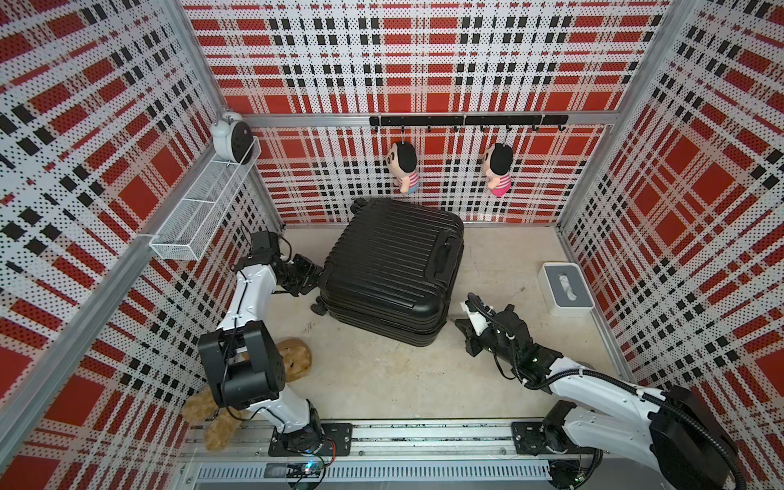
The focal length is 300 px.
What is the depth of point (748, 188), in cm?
59.1
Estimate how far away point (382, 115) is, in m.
0.90
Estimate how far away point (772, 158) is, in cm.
55.1
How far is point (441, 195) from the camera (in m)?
1.20
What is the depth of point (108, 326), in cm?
56.6
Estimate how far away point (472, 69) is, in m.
0.83
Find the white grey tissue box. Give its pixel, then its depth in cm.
(565, 292), 97.0 cm
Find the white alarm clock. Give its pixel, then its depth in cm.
(233, 137), 79.5 cm
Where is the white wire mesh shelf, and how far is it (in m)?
(189, 230), 0.705 m
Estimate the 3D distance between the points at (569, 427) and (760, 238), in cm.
51.8
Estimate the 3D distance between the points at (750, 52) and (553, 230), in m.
0.72
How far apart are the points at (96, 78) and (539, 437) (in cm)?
120.9
